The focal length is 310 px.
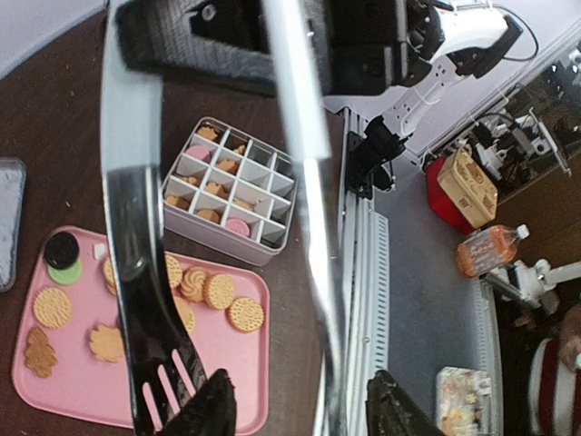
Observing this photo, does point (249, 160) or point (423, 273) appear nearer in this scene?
point (249, 160)

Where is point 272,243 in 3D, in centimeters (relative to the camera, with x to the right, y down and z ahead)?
(-3.7, 2.4, 44.9)

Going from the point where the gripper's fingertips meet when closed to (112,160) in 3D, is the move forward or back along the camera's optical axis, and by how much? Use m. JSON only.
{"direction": "back", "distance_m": 0.033}

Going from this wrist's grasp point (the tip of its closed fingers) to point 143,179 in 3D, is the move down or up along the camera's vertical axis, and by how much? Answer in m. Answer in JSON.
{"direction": "up", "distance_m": 0.065}

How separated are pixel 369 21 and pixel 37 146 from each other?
47.8 cm

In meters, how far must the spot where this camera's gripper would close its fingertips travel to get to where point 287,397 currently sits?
0.33

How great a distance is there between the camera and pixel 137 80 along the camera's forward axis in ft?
0.20

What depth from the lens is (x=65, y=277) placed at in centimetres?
28.6

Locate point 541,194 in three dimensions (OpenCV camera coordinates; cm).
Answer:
(237.2, -31.9, 232.4)

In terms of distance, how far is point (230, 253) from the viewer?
422 millimetres

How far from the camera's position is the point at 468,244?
69.8cm

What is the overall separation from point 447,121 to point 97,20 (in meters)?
0.95

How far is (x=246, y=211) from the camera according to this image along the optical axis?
0.41 meters

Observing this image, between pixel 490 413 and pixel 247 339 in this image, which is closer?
pixel 247 339

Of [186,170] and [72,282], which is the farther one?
[186,170]

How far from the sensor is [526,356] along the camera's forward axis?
2.460 ft

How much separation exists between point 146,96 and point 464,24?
1.059 feet

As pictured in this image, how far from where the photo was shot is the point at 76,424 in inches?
8.87

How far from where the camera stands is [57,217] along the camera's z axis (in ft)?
1.03

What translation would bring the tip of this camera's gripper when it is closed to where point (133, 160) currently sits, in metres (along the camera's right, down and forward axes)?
(-0.040, -0.069, -0.029)

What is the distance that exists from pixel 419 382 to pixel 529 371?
57.8 cm

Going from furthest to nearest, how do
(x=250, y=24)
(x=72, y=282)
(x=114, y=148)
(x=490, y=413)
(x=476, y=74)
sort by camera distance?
(x=490, y=413), (x=476, y=74), (x=72, y=282), (x=250, y=24), (x=114, y=148)

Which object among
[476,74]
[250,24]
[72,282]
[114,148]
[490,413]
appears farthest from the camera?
[490,413]

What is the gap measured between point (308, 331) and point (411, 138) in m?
0.67

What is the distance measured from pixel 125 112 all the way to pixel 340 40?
85 mm

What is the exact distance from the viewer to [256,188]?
438mm

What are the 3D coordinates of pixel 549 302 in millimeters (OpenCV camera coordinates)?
(1796, 531, 1632)
